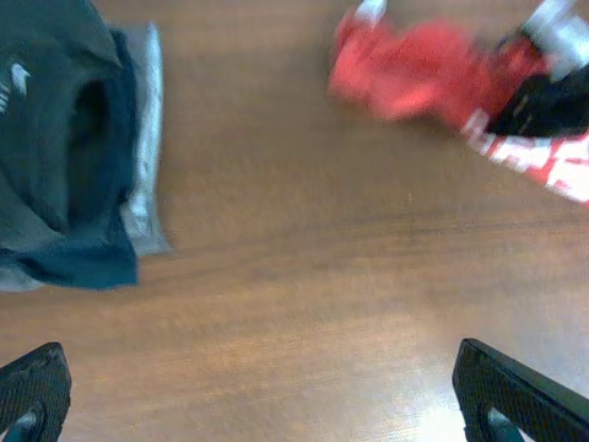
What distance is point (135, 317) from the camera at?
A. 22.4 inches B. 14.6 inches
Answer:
B
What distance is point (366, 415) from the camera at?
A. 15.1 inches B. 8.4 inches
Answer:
A
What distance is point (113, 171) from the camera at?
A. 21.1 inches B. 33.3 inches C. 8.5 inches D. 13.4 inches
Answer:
D
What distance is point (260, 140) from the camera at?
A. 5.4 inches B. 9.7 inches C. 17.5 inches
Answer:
C
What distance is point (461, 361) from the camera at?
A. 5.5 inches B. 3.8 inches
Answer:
B
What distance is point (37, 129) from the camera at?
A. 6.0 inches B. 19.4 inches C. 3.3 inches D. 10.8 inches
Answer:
D
